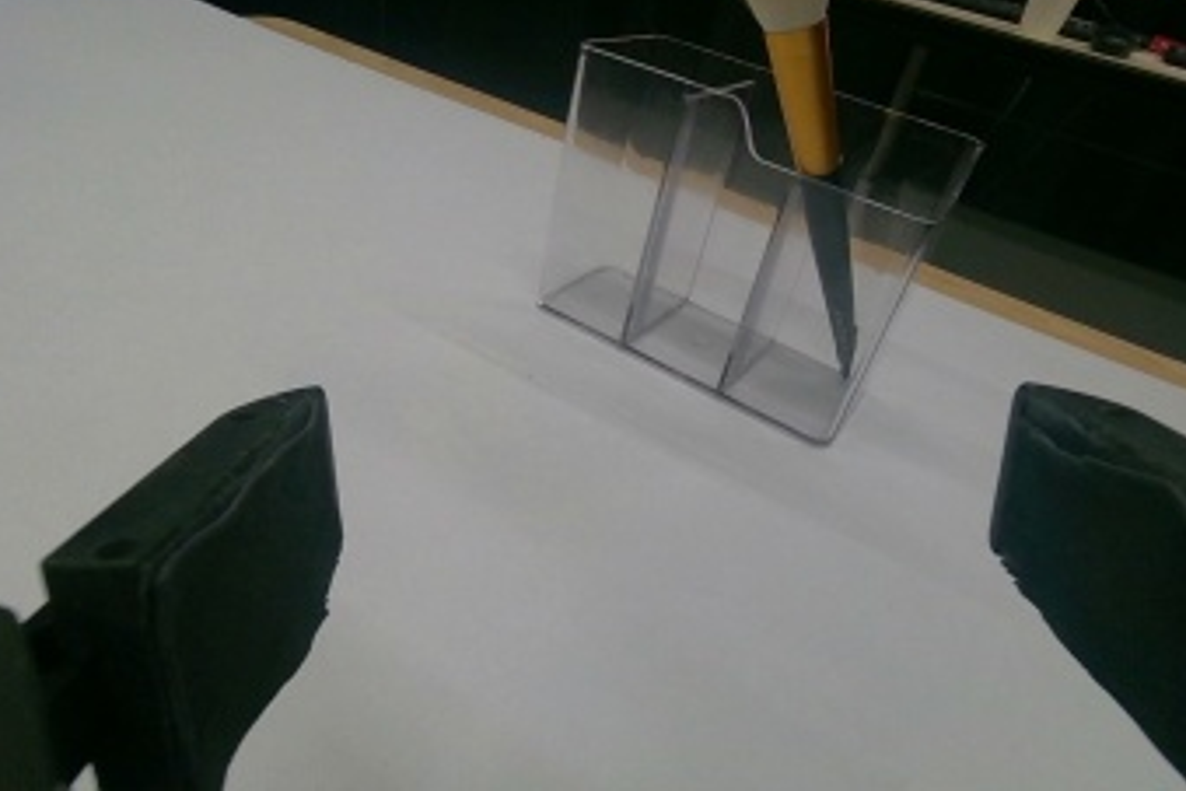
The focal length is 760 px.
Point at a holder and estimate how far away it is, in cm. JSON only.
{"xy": [736, 264], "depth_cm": 25.4}
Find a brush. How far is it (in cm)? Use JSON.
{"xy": [792, 19], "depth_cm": 19.2}
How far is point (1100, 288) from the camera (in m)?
1.538
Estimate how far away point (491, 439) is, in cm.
23.6
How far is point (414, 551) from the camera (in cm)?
19.3
